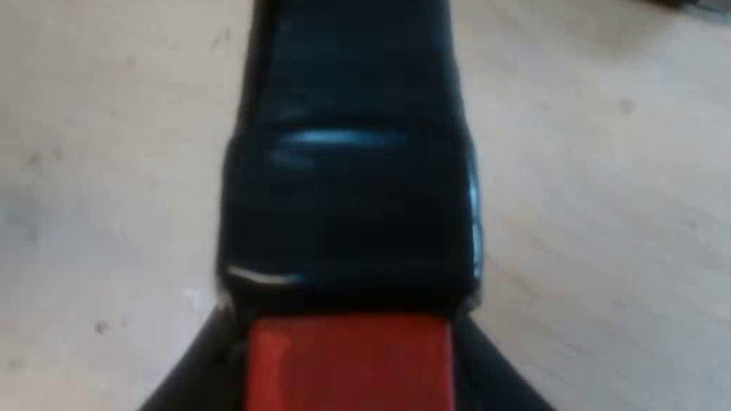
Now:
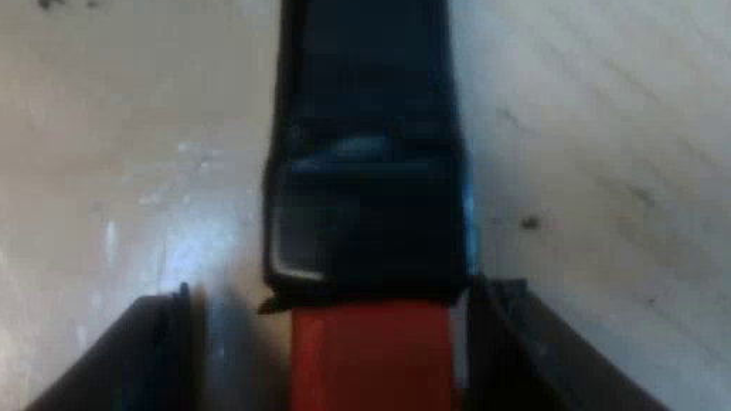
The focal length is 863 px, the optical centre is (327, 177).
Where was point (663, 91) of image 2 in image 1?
hidden
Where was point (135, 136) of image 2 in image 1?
hidden
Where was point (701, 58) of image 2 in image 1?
hidden
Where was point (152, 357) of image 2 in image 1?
on the gripper
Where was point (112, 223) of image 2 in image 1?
out of view
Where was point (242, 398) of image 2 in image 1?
out of view
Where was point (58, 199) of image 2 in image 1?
out of view
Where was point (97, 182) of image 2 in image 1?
out of view
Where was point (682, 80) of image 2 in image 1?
hidden
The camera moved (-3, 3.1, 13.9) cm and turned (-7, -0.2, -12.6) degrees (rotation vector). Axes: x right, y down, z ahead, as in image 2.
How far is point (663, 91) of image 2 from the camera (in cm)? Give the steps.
Match in image 1: hidden, so can't triangulate
Depth ≈ 13.7 cm
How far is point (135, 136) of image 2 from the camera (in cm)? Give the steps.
Match in image 1: hidden, so can't triangulate
Depth ≈ 12.9 cm
